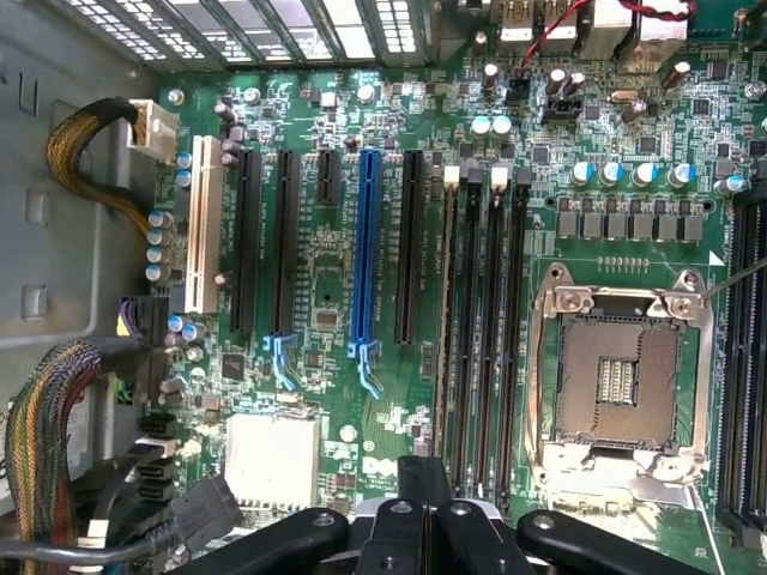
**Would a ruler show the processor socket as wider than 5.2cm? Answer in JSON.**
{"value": true}

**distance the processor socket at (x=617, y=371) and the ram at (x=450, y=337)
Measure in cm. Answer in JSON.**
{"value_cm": 7.7}

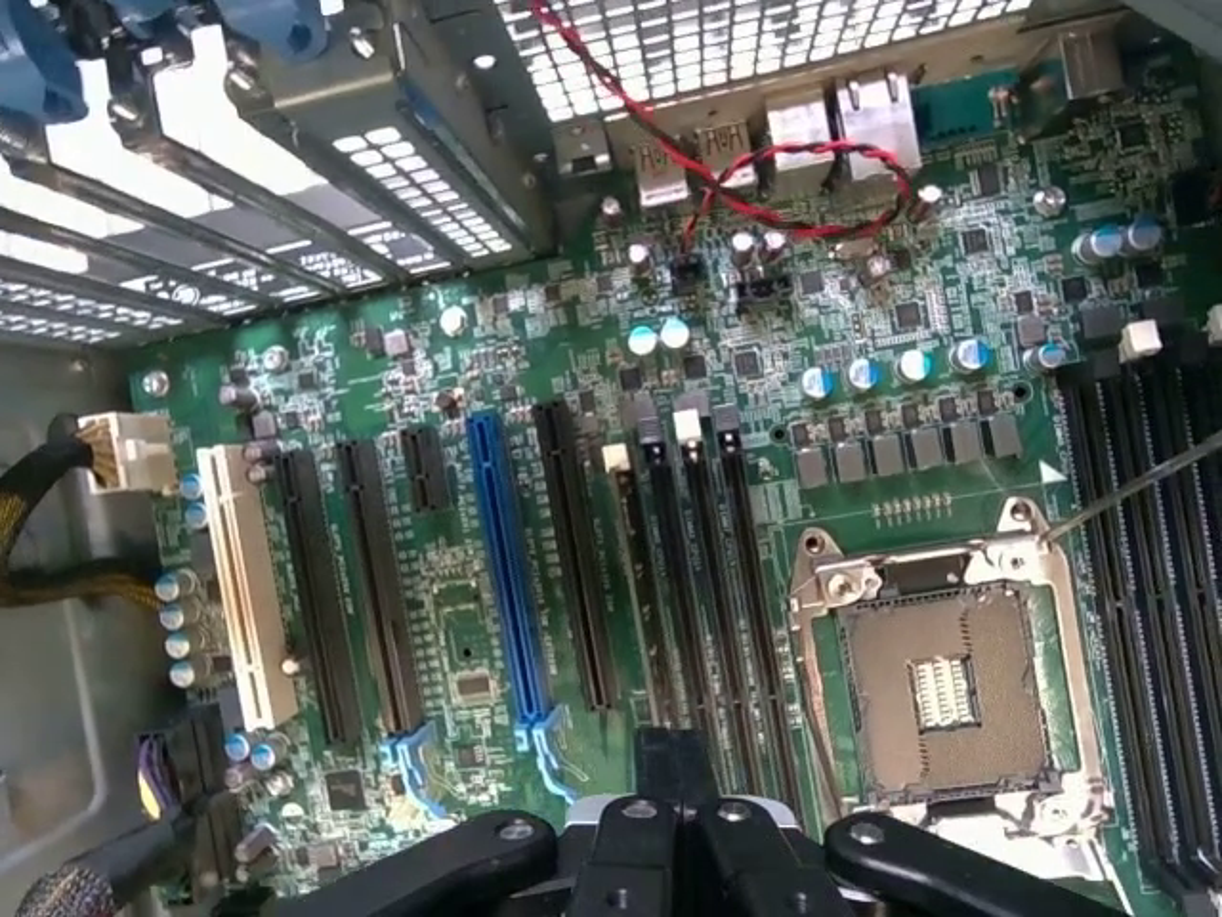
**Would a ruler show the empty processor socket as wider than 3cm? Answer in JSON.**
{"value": true}

